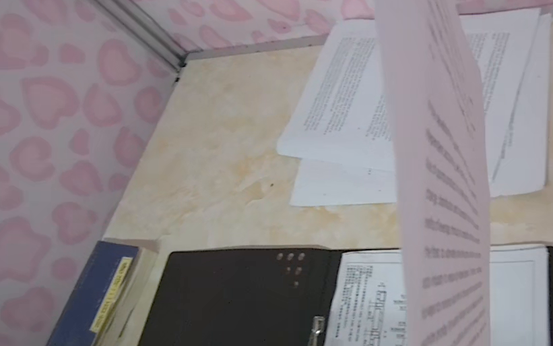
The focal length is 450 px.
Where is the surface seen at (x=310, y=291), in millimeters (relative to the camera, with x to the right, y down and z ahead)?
(37, 115, 474)

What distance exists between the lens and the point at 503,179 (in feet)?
1.289

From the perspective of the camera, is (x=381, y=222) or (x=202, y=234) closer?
(x=381, y=222)

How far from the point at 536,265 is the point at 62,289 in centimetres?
72.0

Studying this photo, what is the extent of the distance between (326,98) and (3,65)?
456 mm

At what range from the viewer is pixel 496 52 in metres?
0.462

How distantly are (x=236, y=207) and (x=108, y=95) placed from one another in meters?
0.362

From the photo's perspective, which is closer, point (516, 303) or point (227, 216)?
point (516, 303)

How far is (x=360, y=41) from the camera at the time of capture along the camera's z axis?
610 millimetres

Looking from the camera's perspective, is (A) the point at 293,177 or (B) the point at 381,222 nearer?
(B) the point at 381,222

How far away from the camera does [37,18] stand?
795mm

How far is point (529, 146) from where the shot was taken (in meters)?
0.389

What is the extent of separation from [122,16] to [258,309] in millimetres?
549

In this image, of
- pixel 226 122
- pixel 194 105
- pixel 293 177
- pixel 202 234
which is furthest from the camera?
pixel 194 105

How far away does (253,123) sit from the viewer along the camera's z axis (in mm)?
673

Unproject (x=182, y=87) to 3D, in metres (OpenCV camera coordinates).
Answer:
(-0.139, -0.129, 0.832)

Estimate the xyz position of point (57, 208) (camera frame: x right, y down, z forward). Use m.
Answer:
(-0.312, 0.053, 0.816)

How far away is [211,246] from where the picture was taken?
609 millimetres

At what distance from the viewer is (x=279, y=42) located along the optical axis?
74.7 centimetres

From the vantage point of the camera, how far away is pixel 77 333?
0.664m

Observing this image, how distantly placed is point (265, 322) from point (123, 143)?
0.490 metres

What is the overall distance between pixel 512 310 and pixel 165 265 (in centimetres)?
44.8

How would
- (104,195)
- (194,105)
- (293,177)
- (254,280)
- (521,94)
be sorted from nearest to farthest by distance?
1. (521,94)
2. (254,280)
3. (293,177)
4. (194,105)
5. (104,195)
